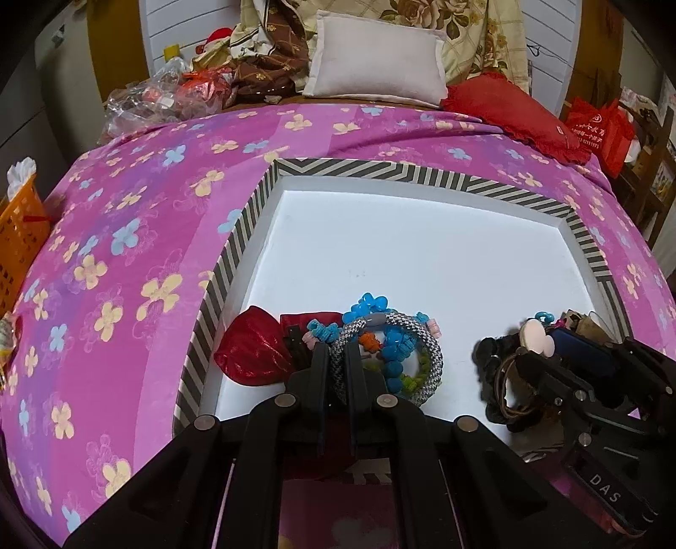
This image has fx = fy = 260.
Which of the two, the spot at (550, 235) or the spot at (346, 271), is further from the camera? Return JSON. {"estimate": "spot at (550, 235)"}
Which is further into the scene, the spot at (212, 107) or the spot at (271, 274)? Return JSON. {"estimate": "spot at (212, 107)"}
Give me the direct distance from the spot at (550, 235) to the spot at (271, 274). I need it in cm. Return JSON. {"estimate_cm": 28.9}
Camera-to-spot at (350, 288) range (cm)? Return JSON. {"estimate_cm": 17.4}
